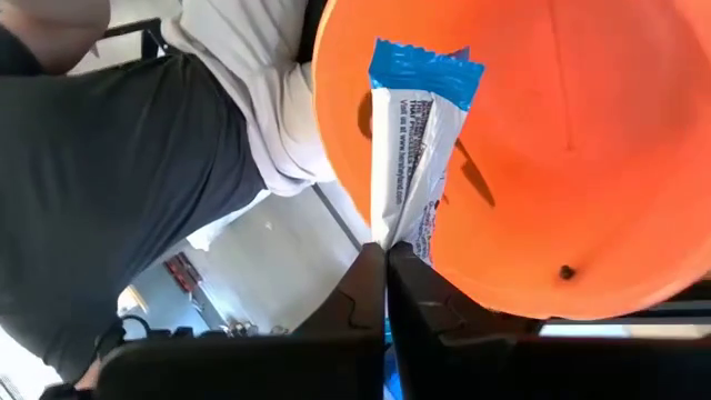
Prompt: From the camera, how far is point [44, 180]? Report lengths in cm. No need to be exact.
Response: ~47cm.

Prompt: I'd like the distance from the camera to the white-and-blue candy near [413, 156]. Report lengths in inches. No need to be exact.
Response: ~4in.

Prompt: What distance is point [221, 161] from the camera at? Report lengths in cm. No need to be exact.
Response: ~63cm.

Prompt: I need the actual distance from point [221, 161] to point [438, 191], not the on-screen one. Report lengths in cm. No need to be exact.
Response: ~59cm.

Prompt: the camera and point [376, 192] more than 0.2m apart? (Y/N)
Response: N.

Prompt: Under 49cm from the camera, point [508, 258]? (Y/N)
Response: Y.

